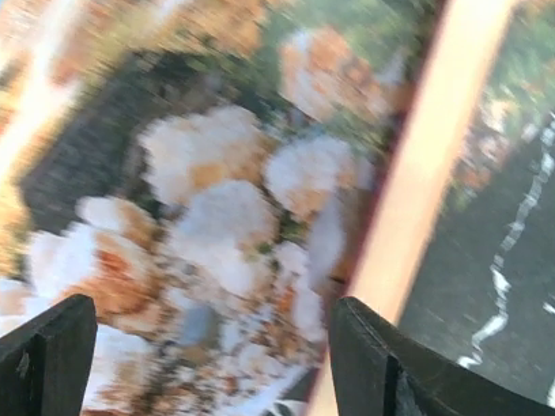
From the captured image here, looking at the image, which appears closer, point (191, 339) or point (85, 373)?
point (85, 373)

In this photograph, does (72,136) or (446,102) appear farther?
(72,136)

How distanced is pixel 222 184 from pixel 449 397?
146mm

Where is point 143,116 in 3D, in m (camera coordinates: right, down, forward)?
(-0.049, -0.033, 0.214)

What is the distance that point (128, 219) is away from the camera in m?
0.22

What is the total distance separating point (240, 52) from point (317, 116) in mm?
35

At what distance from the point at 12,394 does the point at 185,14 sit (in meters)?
0.15

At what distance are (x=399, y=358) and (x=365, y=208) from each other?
118mm

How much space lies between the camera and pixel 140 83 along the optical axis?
0.21m

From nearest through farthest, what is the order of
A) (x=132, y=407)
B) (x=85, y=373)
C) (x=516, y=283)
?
(x=85, y=373), (x=516, y=283), (x=132, y=407)

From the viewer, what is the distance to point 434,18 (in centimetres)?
19.7

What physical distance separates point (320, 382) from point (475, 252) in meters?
0.08

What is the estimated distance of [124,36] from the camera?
20.9 centimetres

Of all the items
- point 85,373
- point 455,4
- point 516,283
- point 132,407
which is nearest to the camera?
point 85,373

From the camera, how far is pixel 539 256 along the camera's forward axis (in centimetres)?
21.4

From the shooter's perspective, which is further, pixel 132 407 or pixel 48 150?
pixel 132 407

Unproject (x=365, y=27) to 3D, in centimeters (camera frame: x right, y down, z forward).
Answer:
(2.9, -5.9, 20.0)

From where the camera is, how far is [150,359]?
237mm

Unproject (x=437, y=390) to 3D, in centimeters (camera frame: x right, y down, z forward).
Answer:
(2.3, 2.6, 8.4)

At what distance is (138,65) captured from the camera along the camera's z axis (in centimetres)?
21.1

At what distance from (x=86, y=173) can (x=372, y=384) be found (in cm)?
15.4

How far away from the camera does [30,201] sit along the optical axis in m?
0.23

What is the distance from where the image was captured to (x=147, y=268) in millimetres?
227
